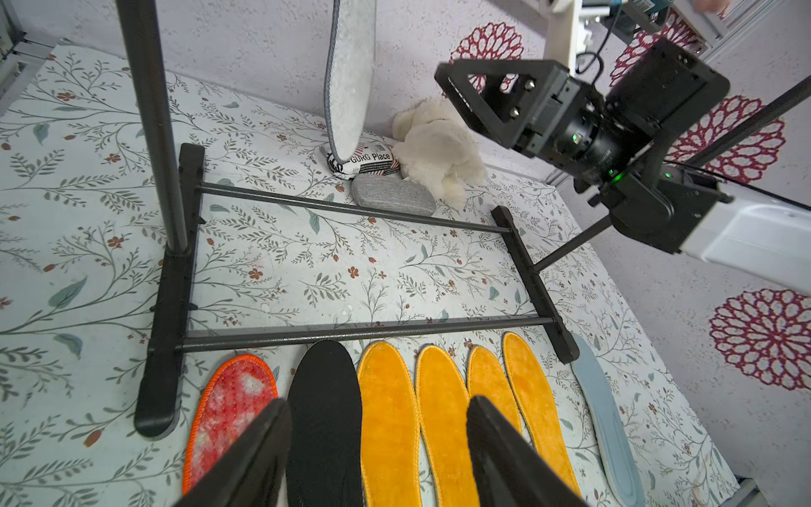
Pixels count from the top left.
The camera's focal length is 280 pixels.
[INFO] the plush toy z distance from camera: 49.9 centimeters
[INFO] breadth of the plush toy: 14.7 centimeters
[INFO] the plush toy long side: 23.5 centimeters
